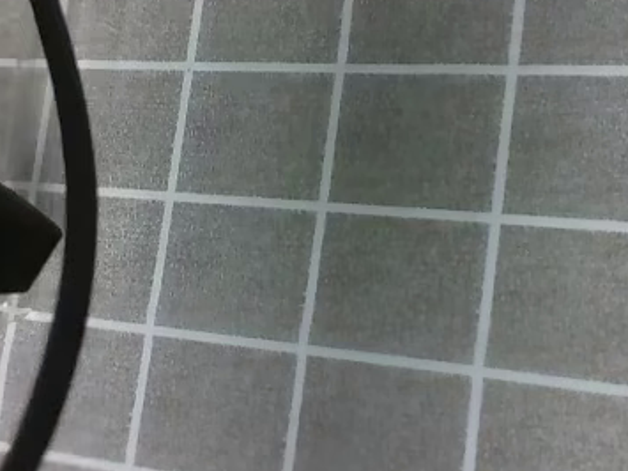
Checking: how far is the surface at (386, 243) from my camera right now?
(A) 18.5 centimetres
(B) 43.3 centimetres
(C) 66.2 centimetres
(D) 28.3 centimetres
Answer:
(D) 28.3 centimetres
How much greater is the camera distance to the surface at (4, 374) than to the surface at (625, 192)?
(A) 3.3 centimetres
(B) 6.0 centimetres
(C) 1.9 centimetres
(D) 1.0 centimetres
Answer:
(B) 6.0 centimetres
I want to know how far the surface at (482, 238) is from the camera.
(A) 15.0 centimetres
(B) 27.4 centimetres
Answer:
(B) 27.4 centimetres
